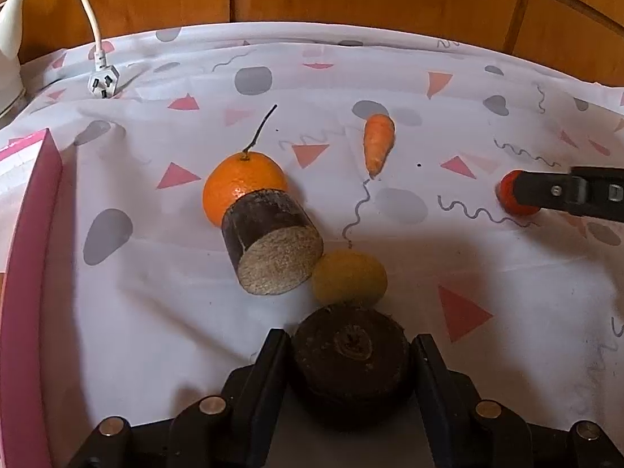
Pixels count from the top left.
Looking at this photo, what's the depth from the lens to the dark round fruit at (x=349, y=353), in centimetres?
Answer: Estimated at 10.5 cm.
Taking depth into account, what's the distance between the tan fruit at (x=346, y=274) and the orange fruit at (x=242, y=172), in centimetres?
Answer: Approximately 6.3 cm.
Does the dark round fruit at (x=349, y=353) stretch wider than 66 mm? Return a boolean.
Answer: false
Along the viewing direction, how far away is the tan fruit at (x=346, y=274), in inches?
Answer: Depth: 5.1 in.
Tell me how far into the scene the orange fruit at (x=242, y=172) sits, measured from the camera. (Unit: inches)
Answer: The camera is 5.6 in from the orange fruit at (x=242, y=172).
